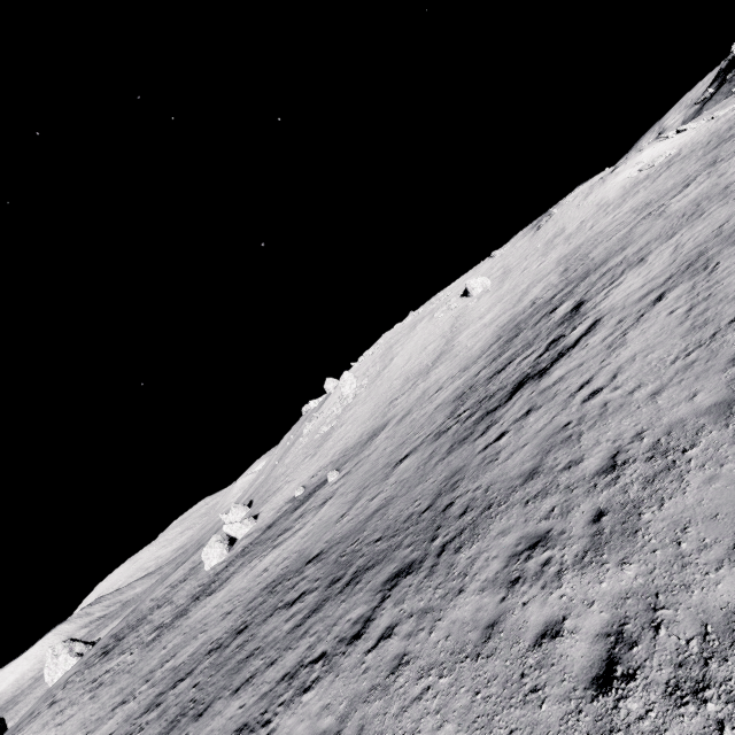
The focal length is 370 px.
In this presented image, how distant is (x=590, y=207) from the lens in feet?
147

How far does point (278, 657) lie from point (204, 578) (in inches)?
1085

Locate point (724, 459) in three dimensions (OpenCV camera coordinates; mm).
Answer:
(5716, 1482, 5891)

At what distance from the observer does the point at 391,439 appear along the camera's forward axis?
87.7ft

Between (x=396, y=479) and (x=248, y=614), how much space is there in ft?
29.2

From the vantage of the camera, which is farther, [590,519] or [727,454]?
[590,519]

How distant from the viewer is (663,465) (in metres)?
6.68

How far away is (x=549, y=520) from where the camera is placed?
7.58m

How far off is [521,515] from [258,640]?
10933mm

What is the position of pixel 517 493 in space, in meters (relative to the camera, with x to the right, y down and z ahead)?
(3.77, 3.17, 9.25)

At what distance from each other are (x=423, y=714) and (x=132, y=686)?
76.2ft

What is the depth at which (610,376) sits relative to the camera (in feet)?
35.8

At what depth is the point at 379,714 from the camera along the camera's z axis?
6.50 m

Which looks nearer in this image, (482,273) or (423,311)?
(482,273)

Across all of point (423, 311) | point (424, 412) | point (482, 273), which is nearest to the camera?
point (424, 412)

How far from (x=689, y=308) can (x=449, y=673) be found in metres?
11.8

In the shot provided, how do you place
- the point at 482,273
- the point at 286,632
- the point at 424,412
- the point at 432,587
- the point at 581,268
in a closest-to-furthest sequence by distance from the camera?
the point at 432,587
the point at 286,632
the point at 424,412
the point at 581,268
the point at 482,273

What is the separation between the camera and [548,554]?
22.5 ft

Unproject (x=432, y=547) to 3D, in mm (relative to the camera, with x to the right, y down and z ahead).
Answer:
(1766, 4891, 10000)

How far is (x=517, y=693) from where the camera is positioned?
5.11 m

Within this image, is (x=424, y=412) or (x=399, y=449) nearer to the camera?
(x=399, y=449)

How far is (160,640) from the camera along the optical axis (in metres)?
25.1

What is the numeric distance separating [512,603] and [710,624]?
291 centimetres
